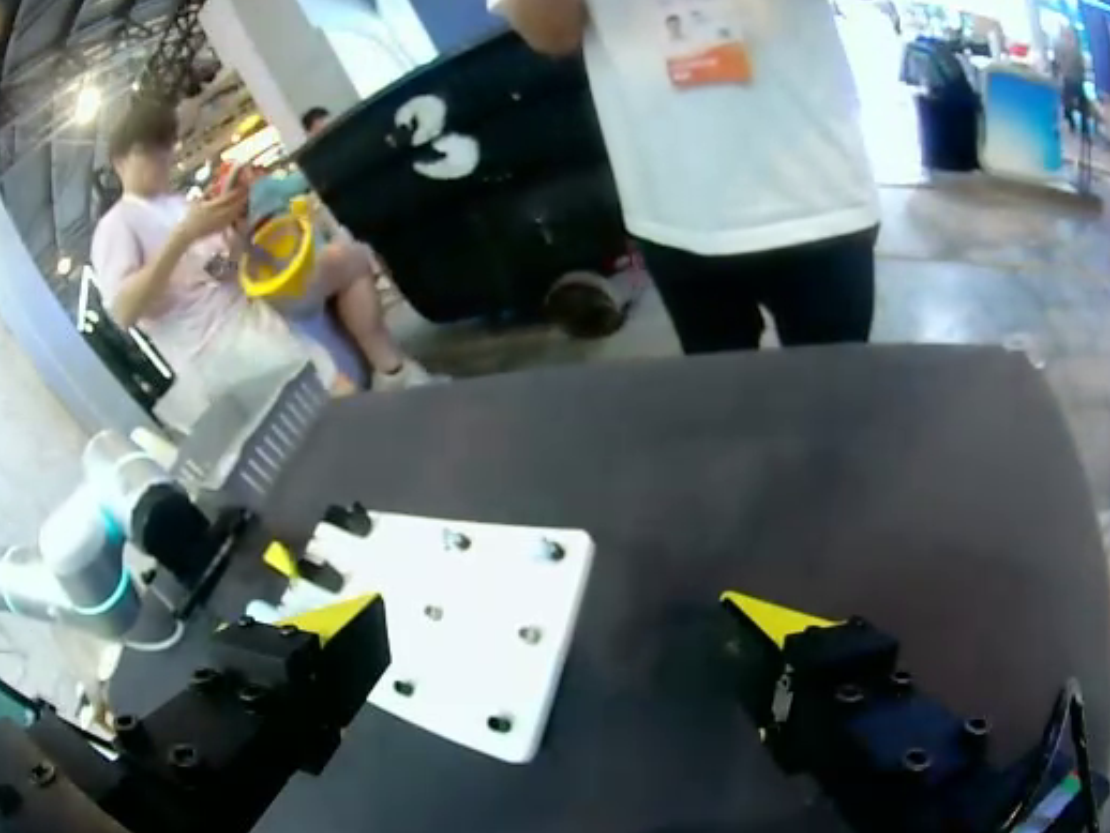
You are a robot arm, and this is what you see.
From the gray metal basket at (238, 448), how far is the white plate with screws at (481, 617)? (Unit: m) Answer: Straight line: 0.422 m.
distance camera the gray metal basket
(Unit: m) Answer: It's 0.468 m away.
